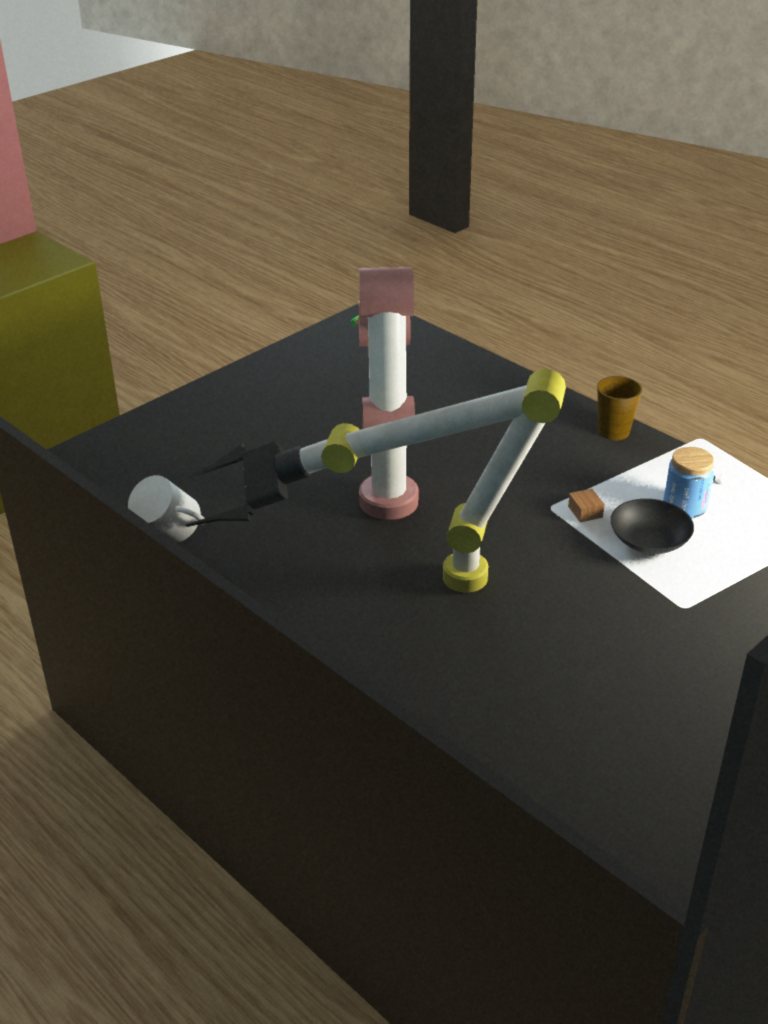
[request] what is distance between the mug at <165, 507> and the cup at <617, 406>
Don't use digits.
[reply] Three feet
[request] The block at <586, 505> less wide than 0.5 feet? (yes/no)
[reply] Yes
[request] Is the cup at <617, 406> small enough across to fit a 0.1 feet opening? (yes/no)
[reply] No
